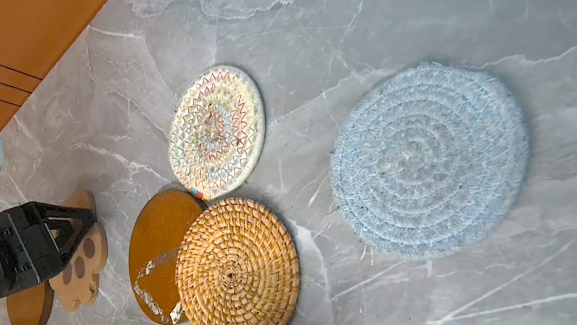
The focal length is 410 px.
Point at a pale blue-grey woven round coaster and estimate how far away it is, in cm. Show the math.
Pixel: (429, 159)
Endpoints: (335, 147), (524, 177)
Apparent size = √((524 - 335)² + (177 - 147)²) = 191 px
Real size ≈ 10.4 cm
Distance = focal length · real size / apparent size = 410 · 10.4 / 191 = 22.3 cm
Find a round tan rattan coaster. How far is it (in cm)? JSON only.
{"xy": [238, 278], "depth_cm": 30.3}
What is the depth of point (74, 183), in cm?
48.5
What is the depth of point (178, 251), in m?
0.34
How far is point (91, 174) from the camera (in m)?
0.46
